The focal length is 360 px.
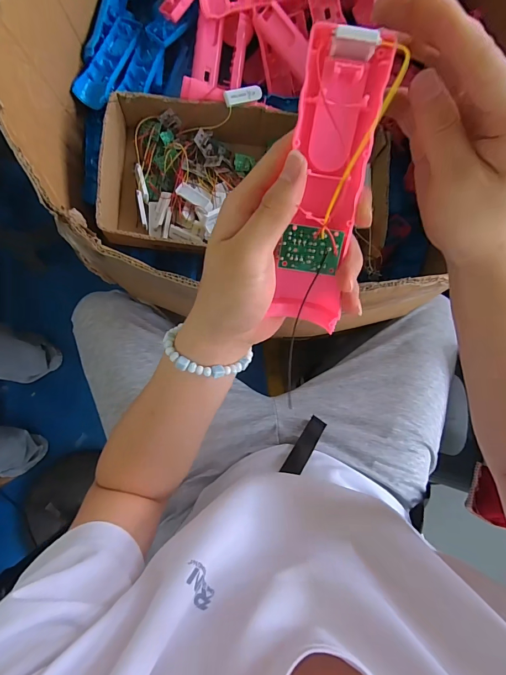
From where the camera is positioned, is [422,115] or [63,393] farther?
[63,393]

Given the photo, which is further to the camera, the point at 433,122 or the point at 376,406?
the point at 376,406

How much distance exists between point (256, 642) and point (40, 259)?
46.39 inches

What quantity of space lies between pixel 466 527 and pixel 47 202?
2.676ft

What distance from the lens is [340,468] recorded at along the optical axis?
0.446 metres

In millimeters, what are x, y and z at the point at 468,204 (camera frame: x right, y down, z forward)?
(118, -73, 195)

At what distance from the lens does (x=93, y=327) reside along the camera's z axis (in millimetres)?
566

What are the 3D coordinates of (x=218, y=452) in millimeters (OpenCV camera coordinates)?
(-49, 162, 501)

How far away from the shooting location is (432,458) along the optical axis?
533 millimetres

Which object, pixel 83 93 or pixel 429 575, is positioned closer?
pixel 429 575

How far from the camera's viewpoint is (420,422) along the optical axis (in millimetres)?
521

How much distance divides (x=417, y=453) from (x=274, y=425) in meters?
0.206

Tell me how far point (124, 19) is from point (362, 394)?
0.724 m

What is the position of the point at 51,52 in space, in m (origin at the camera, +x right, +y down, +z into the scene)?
(-0.285, -0.404, 0.503)

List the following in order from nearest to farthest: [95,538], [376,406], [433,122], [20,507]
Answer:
[433,122] → [95,538] → [376,406] → [20,507]

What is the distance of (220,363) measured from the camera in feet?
0.842

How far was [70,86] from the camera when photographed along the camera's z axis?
1.806ft

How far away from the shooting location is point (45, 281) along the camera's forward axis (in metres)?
1.126

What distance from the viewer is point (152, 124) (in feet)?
1.865

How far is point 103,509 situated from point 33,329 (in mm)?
1033

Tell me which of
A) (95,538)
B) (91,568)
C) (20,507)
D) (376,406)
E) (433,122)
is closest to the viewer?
(433,122)

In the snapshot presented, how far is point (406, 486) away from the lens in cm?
48.7

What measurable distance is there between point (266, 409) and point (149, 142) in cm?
45.7
